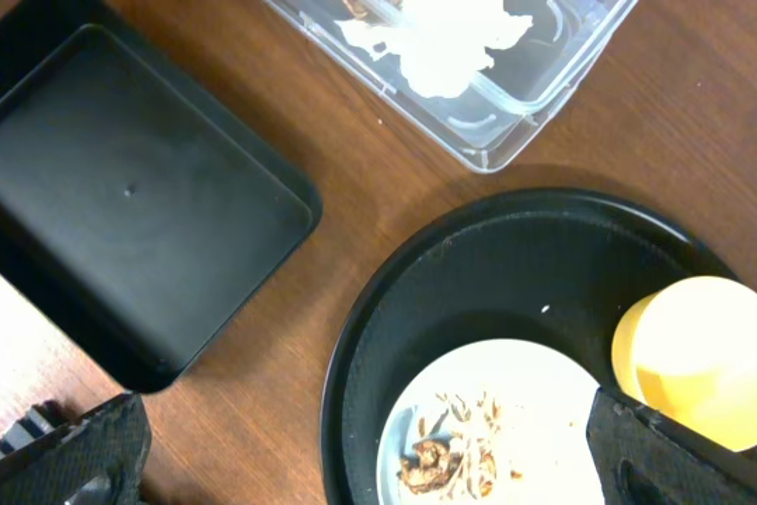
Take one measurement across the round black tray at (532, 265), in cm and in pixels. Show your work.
Physical span ~ 31.1 cm
Edge pixels: (323, 403), (678, 227)
Span in pixels = sqrt((678 - 323)**2 + (403 - 227)**2) = 396 px
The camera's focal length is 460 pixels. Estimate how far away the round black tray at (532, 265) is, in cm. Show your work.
Depth = focal length * physical span / span in pixels = 460 * 31.1 / 396 = 36.1 cm
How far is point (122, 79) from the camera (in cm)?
36.1
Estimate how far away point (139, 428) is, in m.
0.092
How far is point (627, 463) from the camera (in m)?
0.082
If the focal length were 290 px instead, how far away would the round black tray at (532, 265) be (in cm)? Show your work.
Depth = focal length * physical span / span in pixels = 290 * 31.1 / 396 = 22.8 cm
